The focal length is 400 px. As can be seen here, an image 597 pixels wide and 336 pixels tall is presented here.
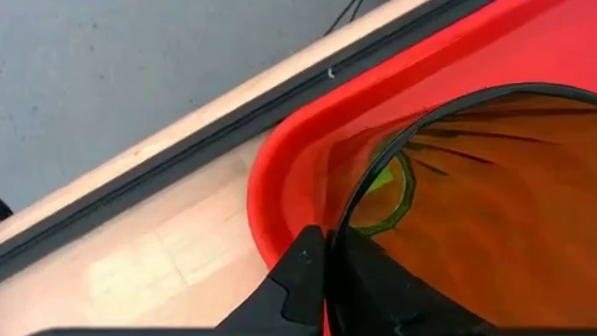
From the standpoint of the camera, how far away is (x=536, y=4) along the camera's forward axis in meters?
0.255

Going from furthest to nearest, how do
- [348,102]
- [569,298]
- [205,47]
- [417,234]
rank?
[205,47]
[348,102]
[417,234]
[569,298]

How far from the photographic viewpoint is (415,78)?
261 mm

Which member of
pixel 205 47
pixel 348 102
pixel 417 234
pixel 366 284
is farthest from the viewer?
pixel 205 47

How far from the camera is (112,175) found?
25.4 cm

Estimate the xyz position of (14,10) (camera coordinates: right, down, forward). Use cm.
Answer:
(-75.8, -42.0, 105.5)

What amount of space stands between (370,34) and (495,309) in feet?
0.589

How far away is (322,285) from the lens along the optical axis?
0.071 metres

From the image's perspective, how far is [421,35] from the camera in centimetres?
25.2

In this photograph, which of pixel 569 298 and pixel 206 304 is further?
pixel 206 304

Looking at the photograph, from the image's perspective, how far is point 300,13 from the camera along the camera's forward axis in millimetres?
1075

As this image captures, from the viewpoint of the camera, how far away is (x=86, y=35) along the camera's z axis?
1064 mm

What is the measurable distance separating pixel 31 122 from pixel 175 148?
3.429 feet

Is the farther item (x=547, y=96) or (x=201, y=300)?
(x=201, y=300)

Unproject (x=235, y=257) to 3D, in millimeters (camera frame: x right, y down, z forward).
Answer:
(-42, 59, 264)

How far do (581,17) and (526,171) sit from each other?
201 mm

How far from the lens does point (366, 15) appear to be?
263 millimetres

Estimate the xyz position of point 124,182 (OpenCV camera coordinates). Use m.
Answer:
(-0.111, 0.009, 0.253)

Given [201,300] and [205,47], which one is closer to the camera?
[201,300]

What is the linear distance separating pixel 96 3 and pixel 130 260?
3.408ft

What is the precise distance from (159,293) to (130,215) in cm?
5.5

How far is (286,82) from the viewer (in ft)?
0.830

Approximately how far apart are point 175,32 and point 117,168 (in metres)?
0.918
